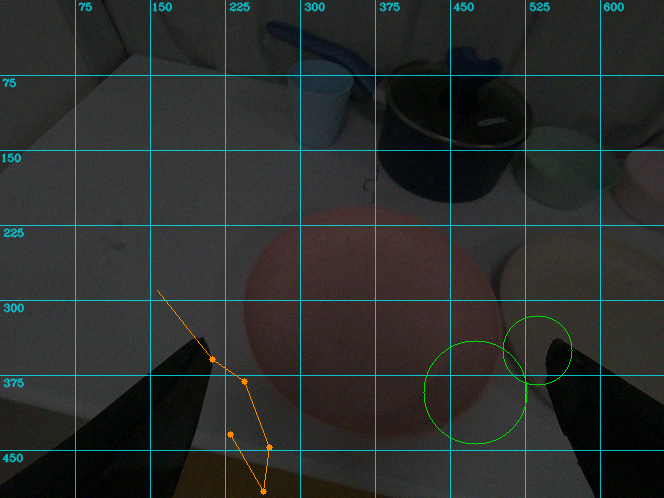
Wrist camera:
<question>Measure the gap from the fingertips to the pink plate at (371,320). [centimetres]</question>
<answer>28.1</answer>
